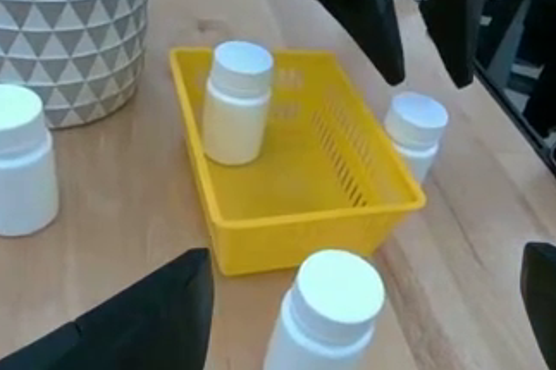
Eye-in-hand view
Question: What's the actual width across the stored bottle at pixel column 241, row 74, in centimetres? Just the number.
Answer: 3.8

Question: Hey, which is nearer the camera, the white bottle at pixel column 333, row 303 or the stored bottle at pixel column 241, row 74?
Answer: white bottle

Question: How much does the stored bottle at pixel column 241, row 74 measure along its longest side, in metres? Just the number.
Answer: 0.079

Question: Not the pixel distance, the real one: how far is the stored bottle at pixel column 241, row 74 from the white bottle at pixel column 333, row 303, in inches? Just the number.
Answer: 6.3

